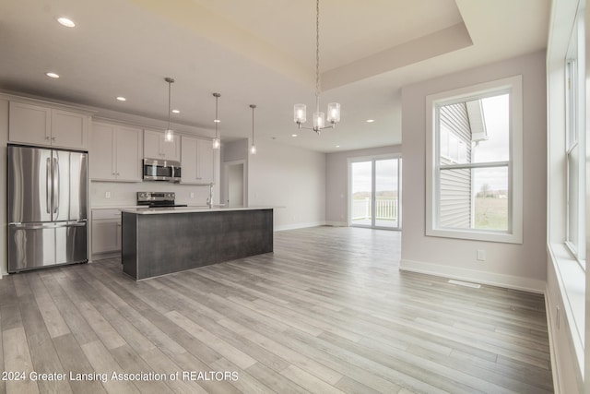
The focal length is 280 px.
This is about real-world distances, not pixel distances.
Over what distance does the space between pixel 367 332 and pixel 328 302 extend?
26.1 inches

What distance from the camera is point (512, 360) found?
73.5 inches

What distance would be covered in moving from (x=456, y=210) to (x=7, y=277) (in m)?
6.19

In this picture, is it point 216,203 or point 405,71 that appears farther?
point 216,203

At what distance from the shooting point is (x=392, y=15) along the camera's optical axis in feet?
9.58

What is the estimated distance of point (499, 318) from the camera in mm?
2471

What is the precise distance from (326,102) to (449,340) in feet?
12.5

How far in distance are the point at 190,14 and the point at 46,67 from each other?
2209 mm

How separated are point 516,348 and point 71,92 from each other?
6178 mm

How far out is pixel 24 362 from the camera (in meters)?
1.86

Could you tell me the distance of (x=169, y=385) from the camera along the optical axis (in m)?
1.63

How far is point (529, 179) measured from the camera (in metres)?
3.17

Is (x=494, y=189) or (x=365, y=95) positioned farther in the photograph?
(x=365, y=95)

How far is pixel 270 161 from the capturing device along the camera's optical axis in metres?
8.33

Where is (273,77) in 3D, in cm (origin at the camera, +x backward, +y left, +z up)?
(-378, 30, 164)

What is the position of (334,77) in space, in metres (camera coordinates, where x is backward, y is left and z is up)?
(-4.11, -0.58, 1.77)

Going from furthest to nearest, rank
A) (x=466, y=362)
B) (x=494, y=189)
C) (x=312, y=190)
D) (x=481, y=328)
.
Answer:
(x=312, y=190), (x=494, y=189), (x=481, y=328), (x=466, y=362)

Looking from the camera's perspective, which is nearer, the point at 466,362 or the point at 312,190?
the point at 466,362

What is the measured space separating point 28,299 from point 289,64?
161 inches

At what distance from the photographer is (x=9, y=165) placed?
152 inches

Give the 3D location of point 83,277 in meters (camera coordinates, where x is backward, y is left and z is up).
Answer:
(-3.77, 2.88, -1.09)

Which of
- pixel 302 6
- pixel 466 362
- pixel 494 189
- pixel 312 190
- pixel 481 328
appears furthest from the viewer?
pixel 312 190

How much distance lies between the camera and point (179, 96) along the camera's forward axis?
177 inches
